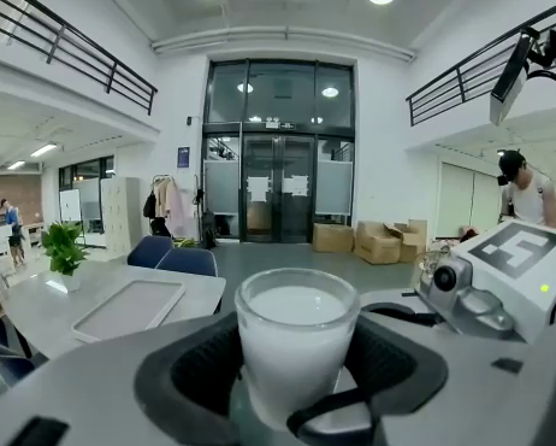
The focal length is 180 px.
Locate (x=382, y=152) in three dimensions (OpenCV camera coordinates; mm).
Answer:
(2300, -1599, 3534)

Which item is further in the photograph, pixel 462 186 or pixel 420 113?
pixel 462 186

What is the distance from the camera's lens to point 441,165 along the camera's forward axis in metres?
3.486

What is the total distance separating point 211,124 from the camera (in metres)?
3.804

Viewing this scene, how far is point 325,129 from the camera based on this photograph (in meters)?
3.760

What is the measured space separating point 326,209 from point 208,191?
9.031 feet

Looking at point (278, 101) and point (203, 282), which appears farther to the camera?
point (278, 101)

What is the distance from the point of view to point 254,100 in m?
3.789

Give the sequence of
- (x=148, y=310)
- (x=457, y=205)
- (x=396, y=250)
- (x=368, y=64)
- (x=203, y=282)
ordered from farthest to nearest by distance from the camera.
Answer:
1. (x=457, y=205)
2. (x=368, y=64)
3. (x=396, y=250)
4. (x=203, y=282)
5. (x=148, y=310)

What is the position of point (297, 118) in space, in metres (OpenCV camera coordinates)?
(0.420, -2.387, 3.816)

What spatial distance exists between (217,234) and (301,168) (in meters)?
2.482

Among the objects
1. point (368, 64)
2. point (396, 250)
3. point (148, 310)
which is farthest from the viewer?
point (368, 64)

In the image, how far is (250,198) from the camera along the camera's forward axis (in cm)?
409.8

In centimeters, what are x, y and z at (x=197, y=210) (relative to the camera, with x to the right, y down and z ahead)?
(-163.9, -26.0, 359.8)

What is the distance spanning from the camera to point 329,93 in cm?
371.0

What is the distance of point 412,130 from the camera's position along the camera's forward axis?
3.260m

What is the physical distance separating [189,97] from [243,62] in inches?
62.66

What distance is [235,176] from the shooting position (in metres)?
4.012

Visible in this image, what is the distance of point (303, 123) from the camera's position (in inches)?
147.62

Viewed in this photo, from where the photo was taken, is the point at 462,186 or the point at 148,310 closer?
the point at 148,310

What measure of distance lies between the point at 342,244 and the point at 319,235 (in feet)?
1.742

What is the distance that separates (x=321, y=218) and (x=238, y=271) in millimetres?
2301

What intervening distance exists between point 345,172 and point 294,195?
1330 millimetres
